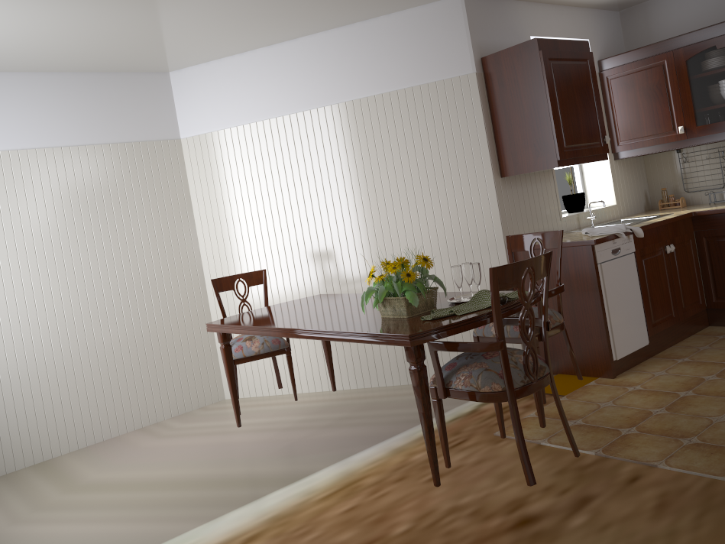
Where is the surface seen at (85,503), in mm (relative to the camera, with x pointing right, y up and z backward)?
(-1370, -1143, -3471)

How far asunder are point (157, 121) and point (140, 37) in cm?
95

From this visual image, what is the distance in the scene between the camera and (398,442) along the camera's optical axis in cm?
355

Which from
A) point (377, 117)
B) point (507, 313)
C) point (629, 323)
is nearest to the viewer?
point (507, 313)

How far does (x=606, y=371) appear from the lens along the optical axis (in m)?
3.95

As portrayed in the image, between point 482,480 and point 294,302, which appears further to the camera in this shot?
point 294,302

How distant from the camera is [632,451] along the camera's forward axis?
115 inches

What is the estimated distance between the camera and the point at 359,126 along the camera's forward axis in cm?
448

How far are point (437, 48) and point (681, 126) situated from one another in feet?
6.08

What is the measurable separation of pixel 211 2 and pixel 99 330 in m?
2.29

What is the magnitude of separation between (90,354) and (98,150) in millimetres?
1369

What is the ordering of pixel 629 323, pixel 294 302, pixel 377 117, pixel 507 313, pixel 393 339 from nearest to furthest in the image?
pixel 393 339 → pixel 507 313 → pixel 294 302 → pixel 629 323 → pixel 377 117

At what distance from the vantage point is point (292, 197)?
4.70 metres

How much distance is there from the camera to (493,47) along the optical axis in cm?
431

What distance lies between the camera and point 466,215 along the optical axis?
14.2 feet

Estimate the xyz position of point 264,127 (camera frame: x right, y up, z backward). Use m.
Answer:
(-0.69, 1.01, -4.70)

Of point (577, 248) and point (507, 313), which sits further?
point (577, 248)

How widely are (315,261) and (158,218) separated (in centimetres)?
117

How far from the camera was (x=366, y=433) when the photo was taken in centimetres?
378

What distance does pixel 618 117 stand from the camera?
5009 mm

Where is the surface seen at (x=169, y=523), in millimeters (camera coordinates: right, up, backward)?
(-841, -1091, -3054)

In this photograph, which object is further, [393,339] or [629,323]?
[629,323]

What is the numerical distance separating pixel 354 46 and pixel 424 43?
478 mm
